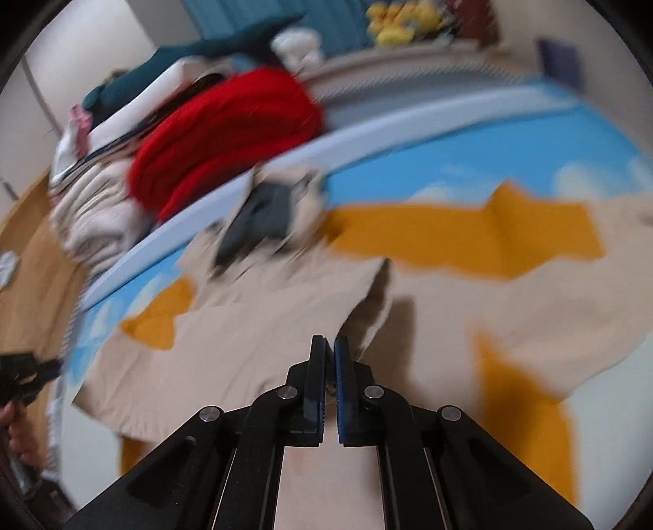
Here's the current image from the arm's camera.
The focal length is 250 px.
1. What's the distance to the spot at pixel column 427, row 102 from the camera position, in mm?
Estimated at 551 mm.
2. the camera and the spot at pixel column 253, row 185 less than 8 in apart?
no
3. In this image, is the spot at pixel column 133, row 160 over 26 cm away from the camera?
yes
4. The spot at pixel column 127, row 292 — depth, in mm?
I'd say 523 mm.
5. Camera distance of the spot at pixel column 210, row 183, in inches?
About 22 in.
